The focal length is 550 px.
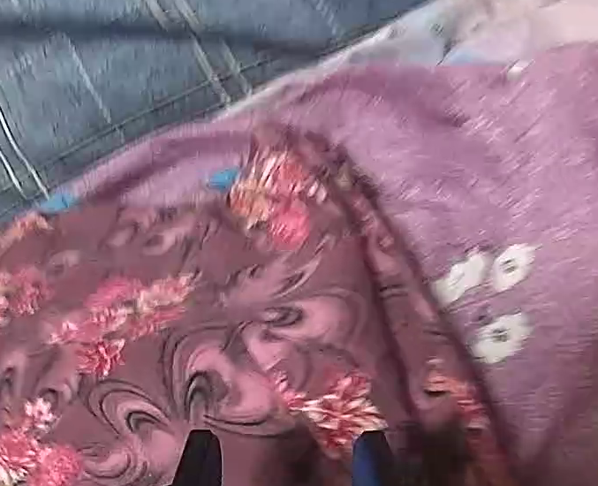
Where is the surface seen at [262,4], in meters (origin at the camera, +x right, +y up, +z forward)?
(-0.019, 0.138, 0.292)

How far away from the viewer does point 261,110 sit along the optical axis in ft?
0.97

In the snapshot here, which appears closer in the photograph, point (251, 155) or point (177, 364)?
point (177, 364)

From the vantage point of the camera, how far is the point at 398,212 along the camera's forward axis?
0.22 meters

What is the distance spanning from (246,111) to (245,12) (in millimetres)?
60

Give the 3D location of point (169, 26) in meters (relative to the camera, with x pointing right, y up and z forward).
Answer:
(-0.075, 0.130, 0.298)

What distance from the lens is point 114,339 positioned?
0.644 feet

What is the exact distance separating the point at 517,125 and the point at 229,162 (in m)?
0.14

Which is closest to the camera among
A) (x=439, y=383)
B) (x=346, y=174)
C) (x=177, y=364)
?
(x=439, y=383)

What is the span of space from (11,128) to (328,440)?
0.30m

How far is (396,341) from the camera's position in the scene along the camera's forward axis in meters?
0.16

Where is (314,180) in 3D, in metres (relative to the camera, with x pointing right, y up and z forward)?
(0.006, 0.025, 0.219)

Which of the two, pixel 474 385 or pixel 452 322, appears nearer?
pixel 474 385

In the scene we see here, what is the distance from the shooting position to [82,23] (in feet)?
0.97

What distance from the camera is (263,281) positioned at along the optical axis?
19.0cm

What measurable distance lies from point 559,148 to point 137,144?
232 millimetres

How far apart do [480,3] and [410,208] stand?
0.467 feet

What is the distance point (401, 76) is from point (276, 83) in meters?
0.08

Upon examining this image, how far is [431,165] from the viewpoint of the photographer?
23.0 cm

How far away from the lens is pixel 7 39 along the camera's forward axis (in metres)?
0.30

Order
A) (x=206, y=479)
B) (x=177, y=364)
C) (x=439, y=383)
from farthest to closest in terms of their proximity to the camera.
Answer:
(x=177, y=364)
(x=439, y=383)
(x=206, y=479)

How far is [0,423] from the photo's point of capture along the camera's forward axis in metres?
0.19

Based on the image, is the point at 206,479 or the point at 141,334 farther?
the point at 141,334
